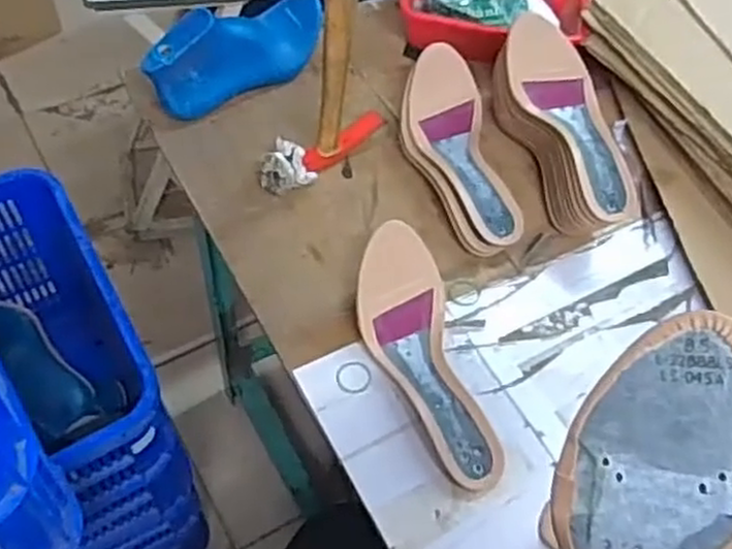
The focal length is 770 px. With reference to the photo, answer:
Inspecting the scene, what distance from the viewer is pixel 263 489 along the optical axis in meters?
1.46

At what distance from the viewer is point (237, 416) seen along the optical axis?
151.4 centimetres

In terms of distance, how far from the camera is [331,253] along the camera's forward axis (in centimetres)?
77.5

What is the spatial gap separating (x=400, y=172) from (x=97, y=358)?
57.6 centimetres

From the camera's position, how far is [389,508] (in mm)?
627

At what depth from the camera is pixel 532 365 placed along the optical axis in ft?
2.36

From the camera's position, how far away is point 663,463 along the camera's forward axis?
0.33 metres

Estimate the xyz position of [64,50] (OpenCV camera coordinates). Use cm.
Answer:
(-82.0, -61.1, 210.6)

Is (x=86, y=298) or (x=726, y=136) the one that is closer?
(x=726, y=136)

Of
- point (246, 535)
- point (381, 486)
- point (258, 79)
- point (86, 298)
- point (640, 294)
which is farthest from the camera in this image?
point (246, 535)

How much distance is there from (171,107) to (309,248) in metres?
0.23

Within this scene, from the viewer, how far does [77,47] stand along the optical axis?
2.12 metres

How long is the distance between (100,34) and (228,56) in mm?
1451

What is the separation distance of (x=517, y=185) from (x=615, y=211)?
0.424 ft

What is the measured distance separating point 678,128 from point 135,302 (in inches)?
49.17

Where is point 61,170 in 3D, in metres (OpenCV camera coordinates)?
(-0.749, -0.255, 1.902)

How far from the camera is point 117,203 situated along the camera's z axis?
1.86 meters

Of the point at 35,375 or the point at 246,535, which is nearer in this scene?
the point at 35,375

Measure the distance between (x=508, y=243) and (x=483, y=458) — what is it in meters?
0.23

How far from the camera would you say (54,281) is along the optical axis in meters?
1.19

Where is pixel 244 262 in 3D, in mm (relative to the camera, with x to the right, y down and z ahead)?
(-119, -12, 754)

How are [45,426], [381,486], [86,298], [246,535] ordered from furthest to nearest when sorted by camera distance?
[246,535] → [86,298] → [45,426] → [381,486]

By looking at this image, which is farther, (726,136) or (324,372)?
(726,136)
